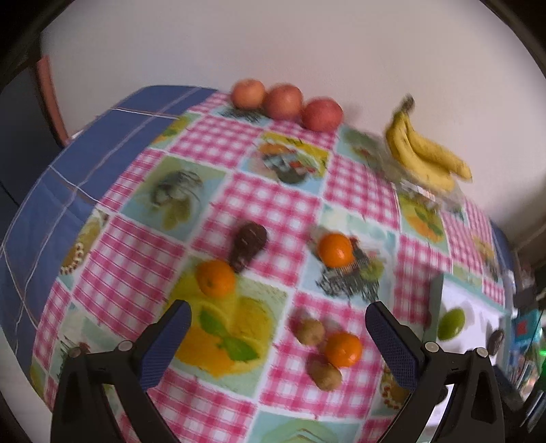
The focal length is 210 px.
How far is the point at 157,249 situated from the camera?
20.5 centimetres

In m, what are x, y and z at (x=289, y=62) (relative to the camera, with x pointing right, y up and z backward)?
(0.027, 0.369, -0.318)

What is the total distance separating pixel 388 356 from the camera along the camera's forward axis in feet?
0.251

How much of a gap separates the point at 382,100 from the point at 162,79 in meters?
0.568

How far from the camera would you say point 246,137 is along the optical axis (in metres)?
0.307

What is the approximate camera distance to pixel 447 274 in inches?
8.55

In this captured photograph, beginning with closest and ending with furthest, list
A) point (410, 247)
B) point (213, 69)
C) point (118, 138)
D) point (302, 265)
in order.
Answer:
point (302, 265)
point (410, 247)
point (118, 138)
point (213, 69)

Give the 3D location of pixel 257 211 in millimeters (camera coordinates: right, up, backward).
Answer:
(-22, 34, -248)

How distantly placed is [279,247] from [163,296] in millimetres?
136

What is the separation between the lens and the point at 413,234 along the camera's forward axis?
0.873ft

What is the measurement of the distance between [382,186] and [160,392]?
408 mm

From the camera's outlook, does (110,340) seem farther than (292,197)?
No

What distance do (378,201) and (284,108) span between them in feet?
0.753

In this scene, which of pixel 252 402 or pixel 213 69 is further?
pixel 213 69

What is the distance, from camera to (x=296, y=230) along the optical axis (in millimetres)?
244

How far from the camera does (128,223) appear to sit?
0.696ft

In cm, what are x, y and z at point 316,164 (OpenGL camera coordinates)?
(6.0, 11.5, -30.0)

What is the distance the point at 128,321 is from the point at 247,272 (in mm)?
140

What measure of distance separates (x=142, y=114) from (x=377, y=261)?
52.5 cm

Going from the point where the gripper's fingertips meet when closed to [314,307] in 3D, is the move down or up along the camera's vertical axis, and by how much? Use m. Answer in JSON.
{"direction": "down", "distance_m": 0.034}

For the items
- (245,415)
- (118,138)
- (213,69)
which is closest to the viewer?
(245,415)

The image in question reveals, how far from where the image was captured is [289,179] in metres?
0.276

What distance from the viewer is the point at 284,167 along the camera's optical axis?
0.285m

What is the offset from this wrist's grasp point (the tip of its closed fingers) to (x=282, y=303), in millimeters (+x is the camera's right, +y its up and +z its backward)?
(6, -28, -72)

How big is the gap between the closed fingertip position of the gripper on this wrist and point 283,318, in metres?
0.078

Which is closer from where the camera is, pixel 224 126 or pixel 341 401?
pixel 341 401

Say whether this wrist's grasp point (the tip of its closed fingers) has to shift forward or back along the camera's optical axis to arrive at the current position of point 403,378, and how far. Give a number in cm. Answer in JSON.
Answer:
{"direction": "back", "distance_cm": 7.0}
